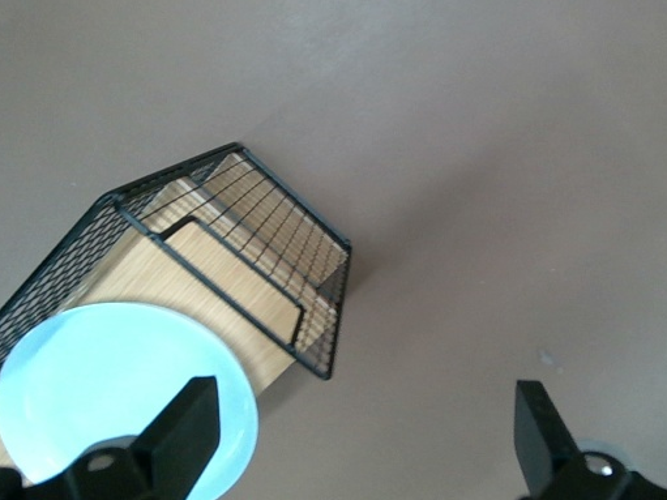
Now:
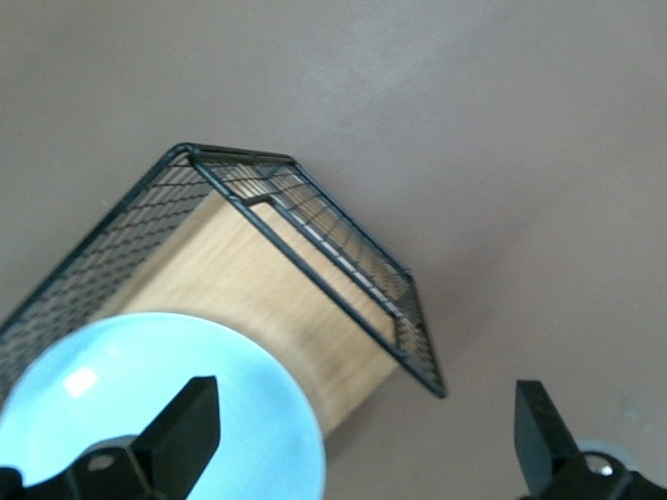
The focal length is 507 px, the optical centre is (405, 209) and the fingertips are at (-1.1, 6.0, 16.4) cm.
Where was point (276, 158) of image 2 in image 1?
[218, 154]
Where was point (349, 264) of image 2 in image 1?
[270, 261]
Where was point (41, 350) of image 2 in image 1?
[20, 337]
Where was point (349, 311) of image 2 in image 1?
[250, 320]
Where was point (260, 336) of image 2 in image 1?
[203, 316]
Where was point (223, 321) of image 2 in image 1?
[171, 305]
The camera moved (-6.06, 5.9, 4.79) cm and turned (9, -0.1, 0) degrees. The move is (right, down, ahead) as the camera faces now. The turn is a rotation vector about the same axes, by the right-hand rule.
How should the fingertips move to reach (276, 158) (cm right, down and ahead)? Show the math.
Match in image 1: (218, 154)
Lens distortion: small
Corrected for the turn = (218, 154) rotated by (-9, 0.1, 0) degrees = (220, 234)
Parallax in y = 234 − 158 = 76 px
Pixels from centre = 234 − 209 = 25 px
Depth = (focal length × move down − pixels from centre × move ahead) / parallax = (507 × 5.9 − 25 × 4.79) / 76 = (2991.3 − 119.75) / 76 = 2871.55 / 76 = 37.8 cm
Right of the camera = (x − centre x) × depth / focal length = (276 − 405) × 37.8 / 507 = -9.6 cm
Down from the camera = (y − centre y) × depth / focal length = (158 − 209) × 37.8 / 507 = -3.8 cm
Offset = (right, down, depth) − fingertips = (-9.6, -3.8, 37.8) − (-1.1, 6.0, 16.4) = (-8.5, -9.8, 21.4) cm
Between the fingers? no
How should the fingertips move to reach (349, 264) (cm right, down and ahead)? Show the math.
Match in image 1: (270, 261)
Lens distortion: small
Corrected for the turn = (270, 261) rotated by (-9, 0.1, 0) degrees = (267, 343)
Parallax in x = 267 − 349 = -82 px
Pixels from centre = 267 − 405 = -138 px
Depth = (focal length × move right − pixels from centre × move ahead) / parallax = (507 × (-6.06) − (-138) × 4.79) / (-82) = (-3072.42 − (-661.02)) / (-82) = -2411.4 / (-82) = 29.4 cm
Right of the camera = (x − centre x) × depth / focal length = (349 − 405) × 29.4 / 507 = -3.2 cm
Down from the camera = (y − centre y) × depth / focal length = (264 − 209) × 29.4 / 507 = 3.2 cm
Offset = (right, down, depth) − fingertips = (-3.2, 3.2, 29.4) − (-1.1, 6.0, 16.4) = (-2.1, -2.8, 13.0) cm
Between the fingers? no
